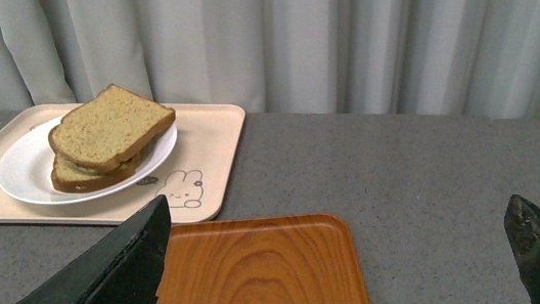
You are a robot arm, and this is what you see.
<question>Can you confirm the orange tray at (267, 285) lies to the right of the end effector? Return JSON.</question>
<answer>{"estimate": false}</answer>
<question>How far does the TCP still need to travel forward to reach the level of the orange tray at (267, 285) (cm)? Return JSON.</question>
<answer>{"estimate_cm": 19}</answer>
